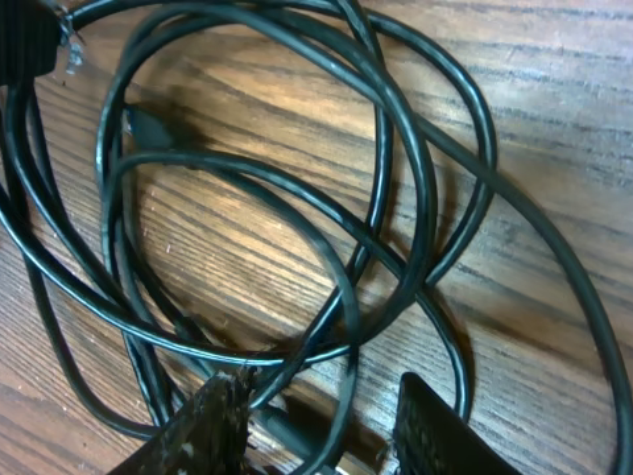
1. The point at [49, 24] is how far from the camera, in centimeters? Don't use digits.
ten centimetres
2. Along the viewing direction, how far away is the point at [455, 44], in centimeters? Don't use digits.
eleven centimetres
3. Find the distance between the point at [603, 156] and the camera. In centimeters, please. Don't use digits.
ten centimetres
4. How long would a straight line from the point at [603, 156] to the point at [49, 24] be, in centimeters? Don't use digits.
thirteen centimetres
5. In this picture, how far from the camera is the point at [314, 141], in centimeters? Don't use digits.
thirteen centimetres
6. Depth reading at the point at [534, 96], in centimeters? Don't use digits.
ten centimetres
